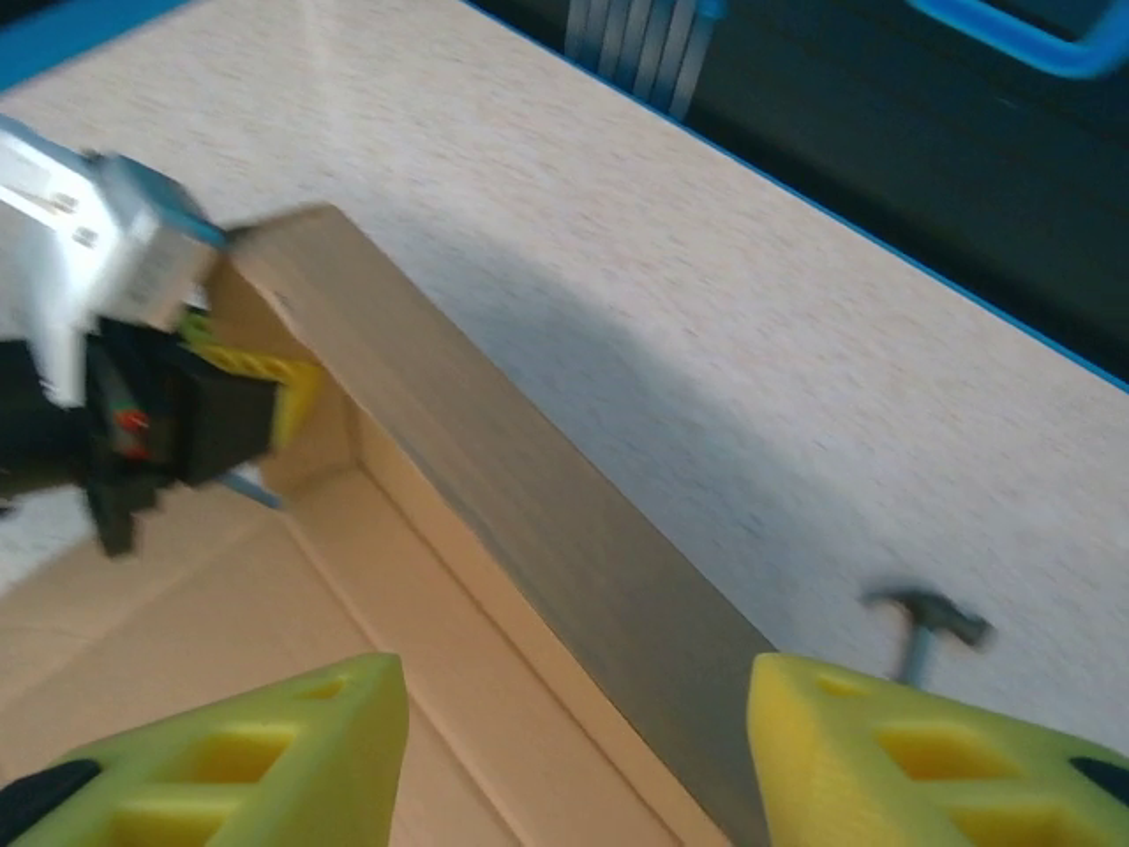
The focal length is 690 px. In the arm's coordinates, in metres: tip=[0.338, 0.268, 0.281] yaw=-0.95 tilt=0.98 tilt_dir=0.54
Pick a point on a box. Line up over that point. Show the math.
Box: pixel (487, 489)
Spot straight below the gripper: (512, 780)
Error right in the image ≈ -0.015 m
Error up in the image ≈ 0.070 m
Image right, in the arm's axes = (cos(yaw), sin(yaw)) = (cos(-0.95), sin(-0.95)) = (0.582, -0.813)
Image up, in the arm's axes = (-sin(yaw), cos(yaw)) = (0.813, 0.582)
Move = error right × image right + error up × image up = -0.015 × (0.582, -0.813) + 0.070 × (0.813, 0.582) = (0.048, 0.053) m
New position = tip + move = (0.338, 0.268) + (0.048, 0.053) = (0.386, 0.321) m
Distance to move = √(0.048² + 0.053²) = 0.072 m
Lined up to begin with (within 0.02 m)? 0.072 ≥ 0.02, so no
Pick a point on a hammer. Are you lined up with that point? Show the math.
Hammer: pixel (930, 613)
Spot straight below the gripper: (512, 780)
Error right in the image ≈ 0.223 m
Error up in the image ≈ 0.080 m
Image right, in the arm's axes = (cos(yaw), sin(yaw)) = (cos(-0.95), sin(-0.95)) = (0.582, -0.813)
Image up, in the arm's axes = (-sin(yaw), cos(yaw)) = (0.813, 0.582)
Move = error right × image right + error up × image up = 0.223 × (0.582, -0.813) + 0.080 × (0.813, 0.582) = (0.195, -0.135) m
New position = tip + move = (0.338, 0.268) + (0.195, -0.135) = (0.533, 0.133) m
Distance to move = √(0.195² + (-0.135)²) = 0.237 m
Lined up (within 0.02 m)? 0.237 ≥ 0.02, so no
